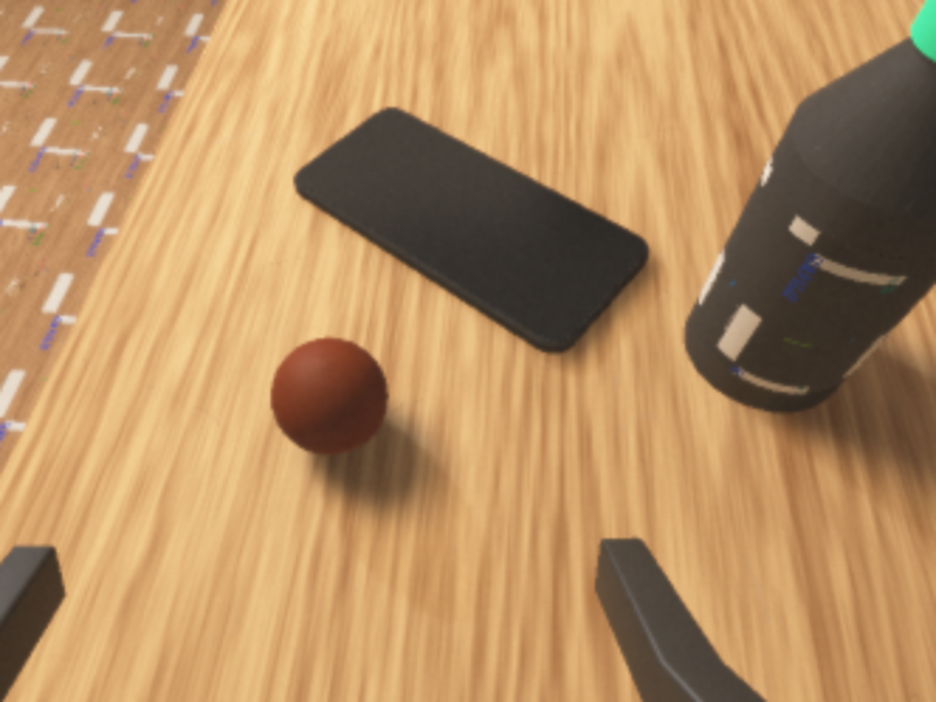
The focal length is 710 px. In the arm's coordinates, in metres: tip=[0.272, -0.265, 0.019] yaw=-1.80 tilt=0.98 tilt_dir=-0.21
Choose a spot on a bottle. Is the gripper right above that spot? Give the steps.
Bottle: pixel (878, 190)
Going straight down, the gripper lands at: (364, 675)
Offset right in the picture: about 0.144 m
Offset up in the picture: about 0.098 m
Picture right, in the arm's axes = (cos(yaw), sin(yaw)) = (cos(-1.80), sin(-1.80)) = (-0.227, -0.974)
Picture up, in the arm's axes = (-sin(yaw), cos(yaw)) = (0.974, -0.227)
Move = offset right * picture right + offset up * picture up = 0.144 * (-0.227, -0.974) + 0.098 * (0.974, -0.227) = (0.063, -0.163) m
Target = tip + move = (0.272, -0.265) + (0.063, -0.163) = (0.335, -0.428) m
Distance to move = sqrt(0.063^2 + (-0.163)^2) = 0.175 m
Lined up (within 0.02 m)? 0.175 >= 0.02, so no
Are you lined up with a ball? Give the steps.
Ball: pixel (328, 396)
Going straight down, the gripper lands at: (364, 675)
Offset right in the picture: about -0.011 m
Offset up in the picture: about 0.081 m
Picture right, in the arm's axes = (cos(yaw), sin(yaw)) = (cos(-1.80), sin(-1.80)) = (-0.227, -0.974)
Picture up, in the arm's axes = (-sin(yaw), cos(yaw)) = (0.974, -0.227)
Move = offset right * picture right + offset up * picture up = -0.011 * (-0.227, -0.974) + 0.081 * (0.974, -0.227) = (0.081, -0.008) m
Target = tip + move = (0.272, -0.265) + (0.081, -0.008) = (0.353, -0.273) m
Distance to move = sqrt(0.081^2 + (-0.008)^2) = 0.081 m
Lined up (within 0.02 m)? 0.081 >= 0.02, so no
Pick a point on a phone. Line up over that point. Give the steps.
Phone: pixel (475, 226)
Going straight down, the gripper lands at: (364, 675)
Offset right in the picture: about 0.051 m
Offset up in the picture: about 0.186 m
Picture right, in the arm's axes = (cos(yaw), sin(yaw)) = (cos(-1.80), sin(-1.80)) = (-0.227, -0.974)
Picture up, in the arm's axes = (-sin(yaw), cos(yaw)) = (0.974, -0.227)
Move = offset right * picture right + offset up * picture up = 0.051 * (-0.227, -0.974) + 0.186 * (0.974, -0.227) = (0.170, -0.092) m
Target = tip + move = (0.272, -0.265) + (0.170, -0.092) = (0.442, -0.357) m
Distance to move = sqrt(0.170^2 + (-0.092)^2) = 0.193 m
Lined up already (within 0.02 m)? 0.193 >= 0.02, so no
